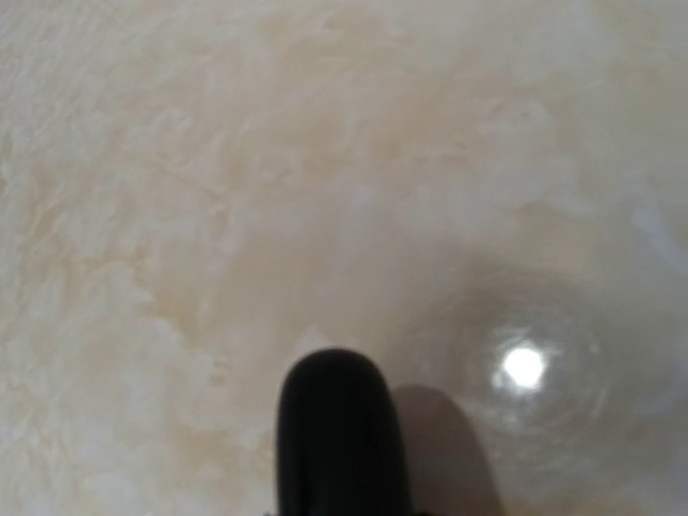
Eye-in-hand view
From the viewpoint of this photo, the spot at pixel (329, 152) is 16.2 centimetres away.
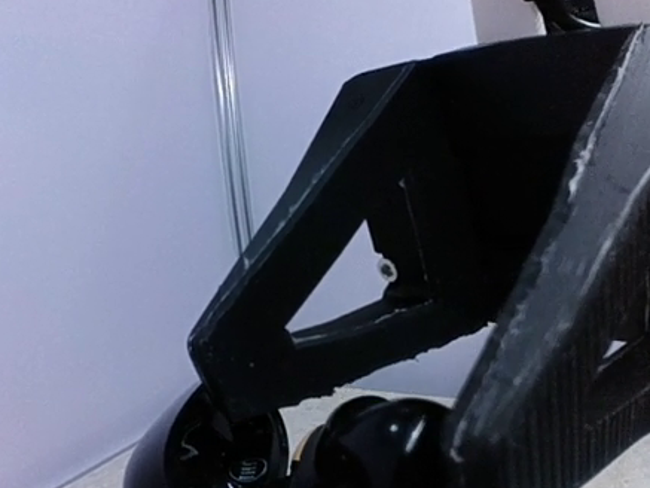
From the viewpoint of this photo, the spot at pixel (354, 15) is 79.3 centimetres away.
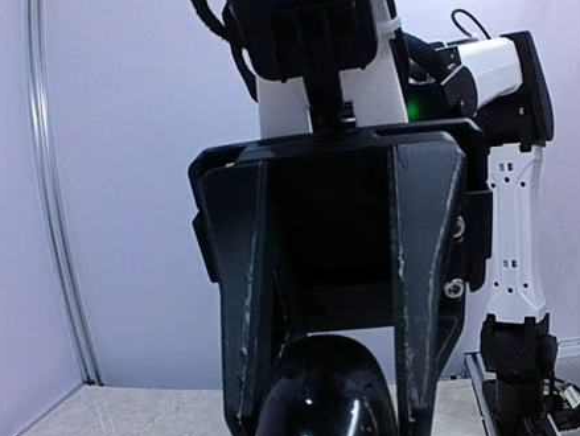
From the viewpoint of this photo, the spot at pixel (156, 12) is 76.0 centimetres away.
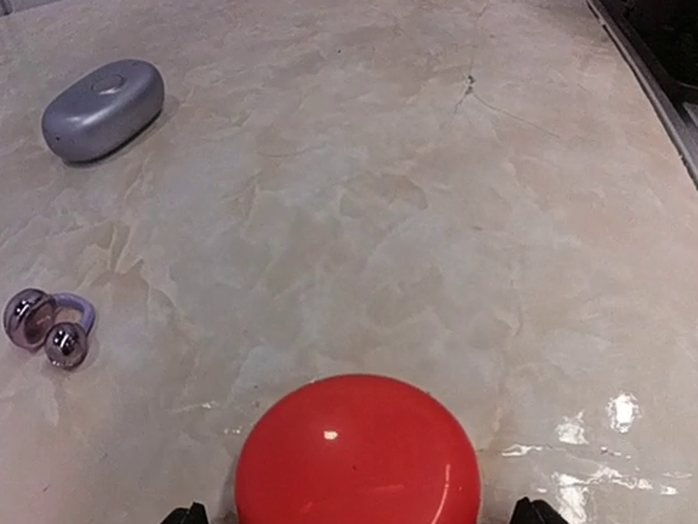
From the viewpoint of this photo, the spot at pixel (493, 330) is 13.1 centimetres away.
